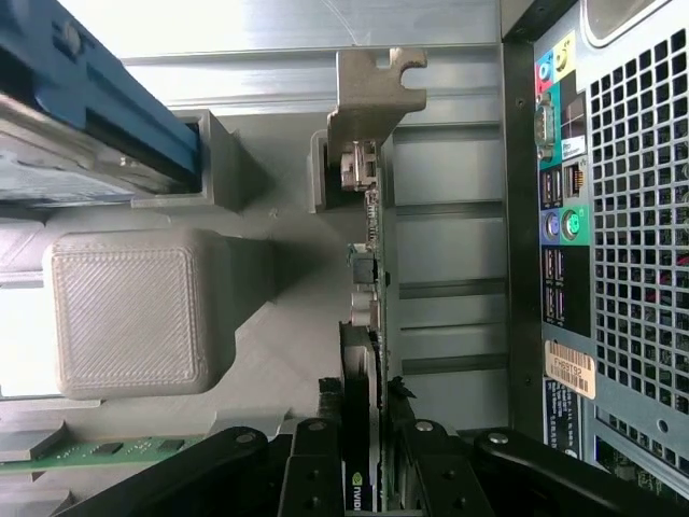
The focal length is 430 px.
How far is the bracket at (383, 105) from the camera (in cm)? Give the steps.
Real span ≈ 2.2 cm
Endpoints: (337, 104), (424, 107)
Span in the image = √((424 - 337)² + (107 - 104)²) = 87 px
Distance from the camera = focal length · real span / span in the image = 430 · 2.2 / 87 = 10.9 cm
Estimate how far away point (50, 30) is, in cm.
7.8
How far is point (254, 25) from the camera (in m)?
0.21
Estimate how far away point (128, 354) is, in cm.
7.0
